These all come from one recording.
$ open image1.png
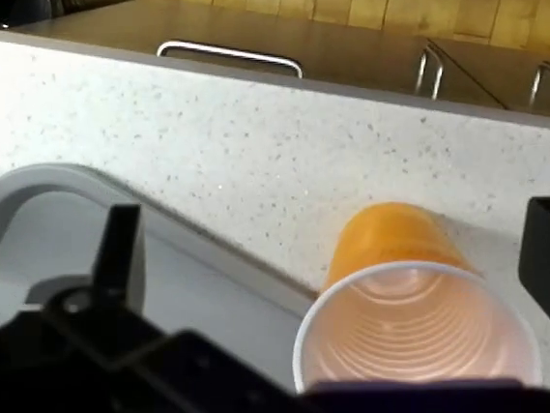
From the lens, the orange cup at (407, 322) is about 38.0 cm away.
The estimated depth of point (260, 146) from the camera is 38.0 cm.
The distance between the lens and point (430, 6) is 115.6 cm.
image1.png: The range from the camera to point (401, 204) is 38.2 cm.
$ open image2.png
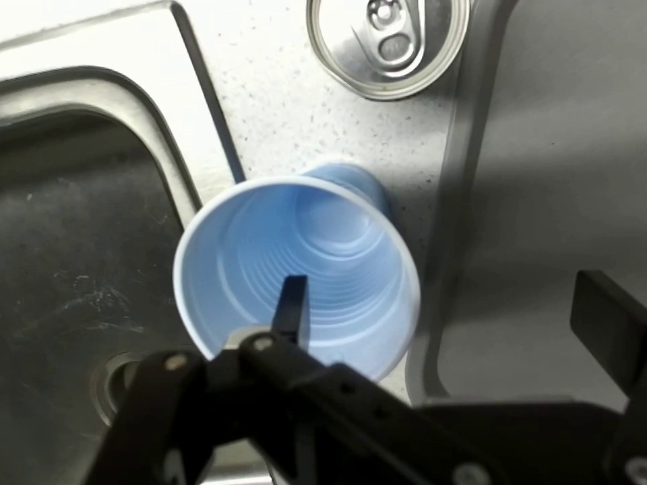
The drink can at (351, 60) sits 16.5 cm from the camera.
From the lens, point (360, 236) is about 29.3 cm away.
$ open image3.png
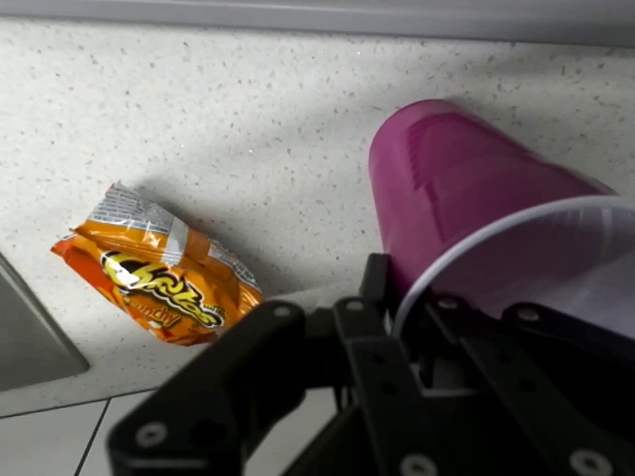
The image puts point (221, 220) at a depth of 29.5 cm.
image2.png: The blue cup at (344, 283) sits 27.1 cm from the camera.
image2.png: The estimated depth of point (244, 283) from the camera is 23.0 cm.
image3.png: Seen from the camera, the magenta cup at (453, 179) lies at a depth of 14.8 cm.
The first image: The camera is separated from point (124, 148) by 38.6 cm.
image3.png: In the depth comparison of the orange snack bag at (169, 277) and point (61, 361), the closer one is the orange snack bag at (169, 277).
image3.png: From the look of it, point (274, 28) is 21.7 cm from the camera.
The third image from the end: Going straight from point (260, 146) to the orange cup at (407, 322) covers 11.9 cm.
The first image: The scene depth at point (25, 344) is 11.0 cm.
